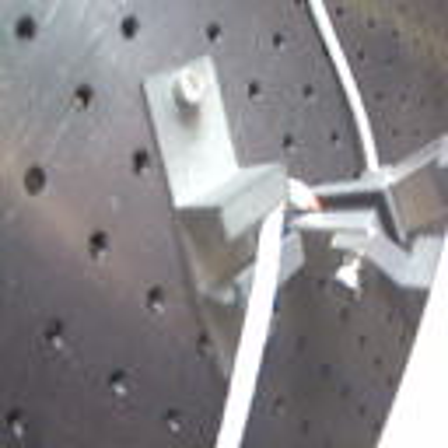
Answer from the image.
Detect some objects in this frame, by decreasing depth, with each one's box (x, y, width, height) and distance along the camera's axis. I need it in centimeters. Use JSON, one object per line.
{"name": "white cable", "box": [308, 0, 70, 172], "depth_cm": 18.6}
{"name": "silver screw", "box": [175, 66, 31, 42], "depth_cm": 11.8}
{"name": "silver metal bracket", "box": [144, 56, 160, 322], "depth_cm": 10.1}

